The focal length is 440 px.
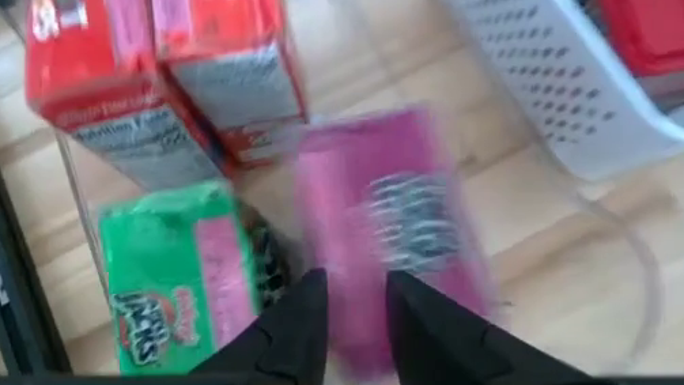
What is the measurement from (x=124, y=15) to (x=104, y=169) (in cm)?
14.9

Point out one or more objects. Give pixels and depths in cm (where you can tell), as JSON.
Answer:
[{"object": "pink packet", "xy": [390, 240]}, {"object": "green packet", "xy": [174, 294], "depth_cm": 11.5}]

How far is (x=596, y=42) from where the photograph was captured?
0.172m

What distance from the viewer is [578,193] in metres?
0.247

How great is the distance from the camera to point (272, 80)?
157 mm

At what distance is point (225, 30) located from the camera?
137mm

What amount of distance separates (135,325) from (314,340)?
0.203ft

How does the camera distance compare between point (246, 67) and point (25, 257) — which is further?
point (25, 257)

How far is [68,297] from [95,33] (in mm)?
172

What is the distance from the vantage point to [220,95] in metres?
0.158

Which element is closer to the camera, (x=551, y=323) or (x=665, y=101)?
(x=665, y=101)

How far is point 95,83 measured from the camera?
131mm

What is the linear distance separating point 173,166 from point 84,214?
101 millimetres

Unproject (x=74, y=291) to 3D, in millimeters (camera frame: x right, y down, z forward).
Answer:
(-154, 57, 240)

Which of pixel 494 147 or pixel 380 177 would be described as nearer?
pixel 380 177

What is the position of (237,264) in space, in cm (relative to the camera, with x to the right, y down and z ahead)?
(-2.8, 1.9, 11.6)

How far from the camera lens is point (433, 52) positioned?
270mm

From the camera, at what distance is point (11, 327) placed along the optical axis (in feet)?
0.733
